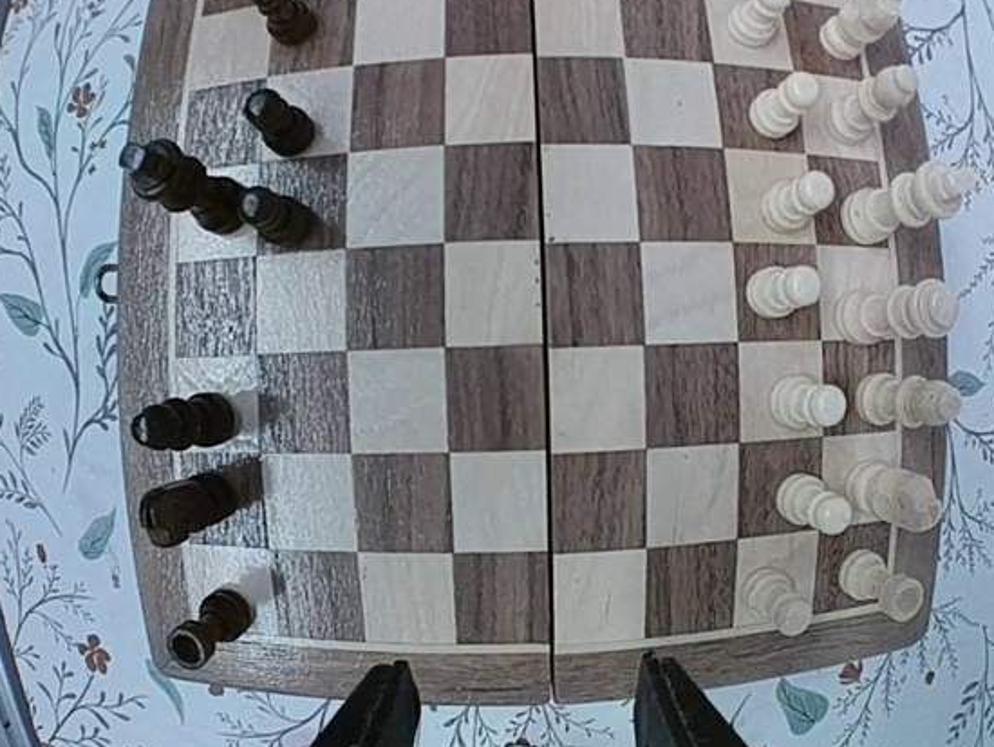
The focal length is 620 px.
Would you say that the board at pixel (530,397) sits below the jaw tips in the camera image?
No.
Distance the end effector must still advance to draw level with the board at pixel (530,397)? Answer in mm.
About 96 mm.
